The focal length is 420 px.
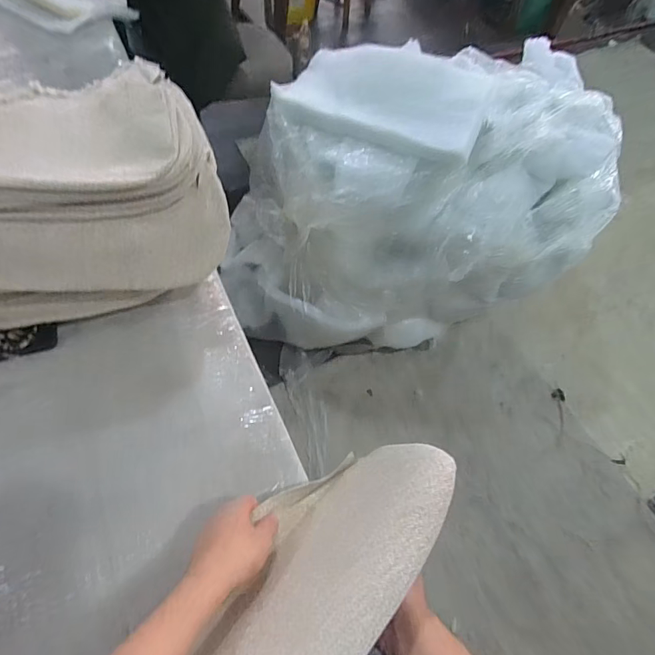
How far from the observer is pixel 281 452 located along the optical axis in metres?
0.645

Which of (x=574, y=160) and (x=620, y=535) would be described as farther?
(x=620, y=535)

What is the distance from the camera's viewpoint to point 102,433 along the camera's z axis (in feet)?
2.112

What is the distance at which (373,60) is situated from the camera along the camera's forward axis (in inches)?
48.69

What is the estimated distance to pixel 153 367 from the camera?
696 millimetres

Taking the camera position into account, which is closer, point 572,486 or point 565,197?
point 565,197

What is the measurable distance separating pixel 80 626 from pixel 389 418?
108.0 centimetres

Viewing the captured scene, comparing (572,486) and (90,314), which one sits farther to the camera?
(572,486)

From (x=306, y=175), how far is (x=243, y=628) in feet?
3.742

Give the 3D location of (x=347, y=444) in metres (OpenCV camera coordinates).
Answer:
(0.066, 0.391, 1.413)

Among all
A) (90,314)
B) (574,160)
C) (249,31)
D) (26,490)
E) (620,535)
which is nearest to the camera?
(26,490)

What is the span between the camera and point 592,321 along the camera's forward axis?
1678 millimetres

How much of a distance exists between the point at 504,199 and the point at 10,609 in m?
1.308

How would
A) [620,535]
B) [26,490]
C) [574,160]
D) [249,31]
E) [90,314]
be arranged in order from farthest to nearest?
1. [249,31]
2. [620,535]
3. [574,160]
4. [90,314]
5. [26,490]

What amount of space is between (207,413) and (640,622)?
1380mm

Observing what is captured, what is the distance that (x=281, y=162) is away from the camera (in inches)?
51.95

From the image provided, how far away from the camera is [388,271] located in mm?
1272

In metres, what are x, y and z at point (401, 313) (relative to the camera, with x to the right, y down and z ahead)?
(0.239, -0.044, 1.369)

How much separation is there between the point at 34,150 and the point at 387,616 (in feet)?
2.402

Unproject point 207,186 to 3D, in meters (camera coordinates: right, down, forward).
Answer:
(-0.188, -0.221, 0.659)

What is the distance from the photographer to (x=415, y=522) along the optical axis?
42.5cm

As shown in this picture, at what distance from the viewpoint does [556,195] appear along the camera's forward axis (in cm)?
118.7

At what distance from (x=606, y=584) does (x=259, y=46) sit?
2.187m
